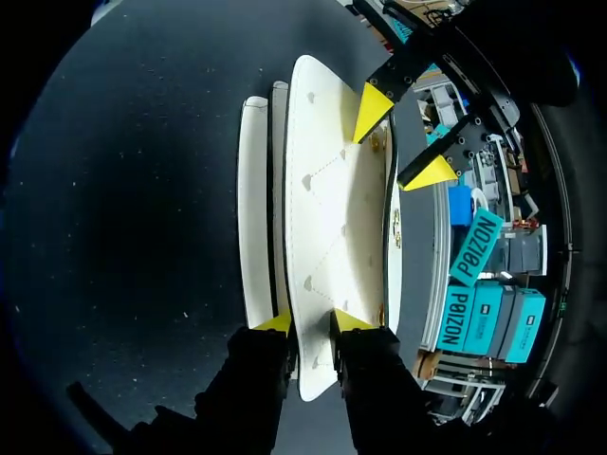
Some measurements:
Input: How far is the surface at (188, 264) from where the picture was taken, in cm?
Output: Close to 9.4 centimetres.
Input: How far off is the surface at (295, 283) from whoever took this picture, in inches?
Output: Depth: 3.7 inches.
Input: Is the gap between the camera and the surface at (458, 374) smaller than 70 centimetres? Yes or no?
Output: no
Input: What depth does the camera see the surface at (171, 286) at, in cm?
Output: Roughly 8.6 centimetres from the viewpoint.
